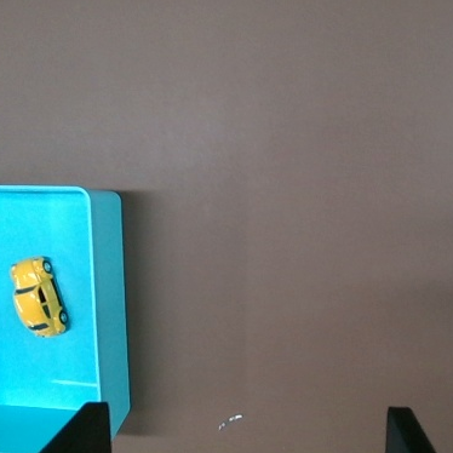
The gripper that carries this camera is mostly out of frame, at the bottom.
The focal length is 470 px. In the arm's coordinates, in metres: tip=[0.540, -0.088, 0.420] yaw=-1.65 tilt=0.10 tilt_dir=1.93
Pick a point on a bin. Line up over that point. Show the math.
Bin: at (113, 313)
Going straight down, the gripper lands at: (301, 261)
Gap right in the picture ~ -0.228 m
Gap up in the picture ~ -0.055 m
Picture right, in the arm's axes = (cos(yaw), sin(yaw)) = (cos(-1.65), sin(-1.65)) = (-0.079, -0.997)
Picture up, in the arm's axes = (-sin(yaw), cos(yaw)) = (0.997, -0.079)
Move = gap right * picture right + gap up * picture up = -0.228 * (-0.079, -0.997) + (-0.055) * (0.997, -0.079) = (-0.037, 0.232) m
Goal = tip + move = (0.540, -0.088) + (-0.037, 0.232) = (0.503, 0.144) m
Distance to move = sqrt((-0.037)**2 + 0.232**2) = 0.235 m
Lined up before moving (within 0.02 m)? 0.235 >= 0.02, so no
